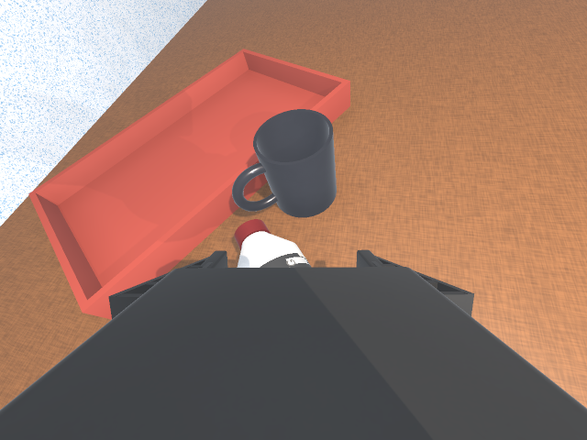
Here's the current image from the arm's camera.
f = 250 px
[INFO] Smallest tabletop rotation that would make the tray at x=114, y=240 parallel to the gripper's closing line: 46°
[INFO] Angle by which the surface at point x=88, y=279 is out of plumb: 0°
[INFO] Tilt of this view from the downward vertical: 33°
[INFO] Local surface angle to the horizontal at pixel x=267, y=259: 5°
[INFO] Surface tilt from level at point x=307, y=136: 90°
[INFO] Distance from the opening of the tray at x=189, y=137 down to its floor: 3 cm
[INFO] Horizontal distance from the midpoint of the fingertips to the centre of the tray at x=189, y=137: 24 cm
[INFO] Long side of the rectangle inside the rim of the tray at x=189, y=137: 35 cm
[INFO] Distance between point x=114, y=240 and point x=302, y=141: 24 cm
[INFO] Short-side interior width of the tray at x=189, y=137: 20 cm
